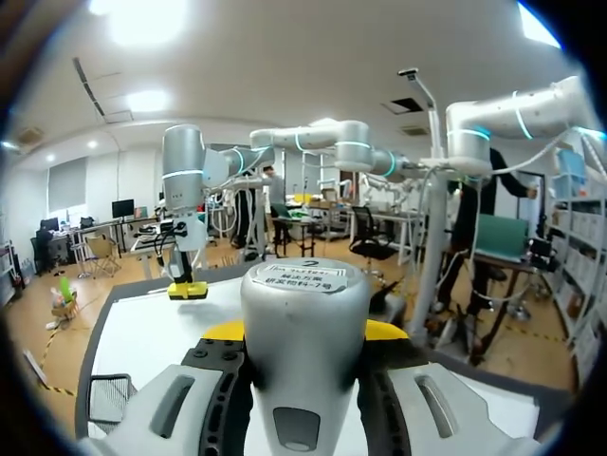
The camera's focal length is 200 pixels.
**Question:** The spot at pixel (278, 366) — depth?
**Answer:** Approximately 0.06 m

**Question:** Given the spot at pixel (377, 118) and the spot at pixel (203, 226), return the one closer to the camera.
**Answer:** The spot at pixel (203, 226)

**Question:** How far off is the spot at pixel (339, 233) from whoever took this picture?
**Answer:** Approximately 4.58 m

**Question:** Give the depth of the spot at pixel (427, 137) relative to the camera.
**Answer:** Approximately 3.69 m

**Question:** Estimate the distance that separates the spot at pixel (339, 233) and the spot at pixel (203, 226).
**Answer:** Approximately 4.26 m

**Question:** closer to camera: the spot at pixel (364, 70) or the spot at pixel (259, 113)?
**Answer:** The spot at pixel (364, 70)

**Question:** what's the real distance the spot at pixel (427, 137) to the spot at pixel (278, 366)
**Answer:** Approximately 5.13 m

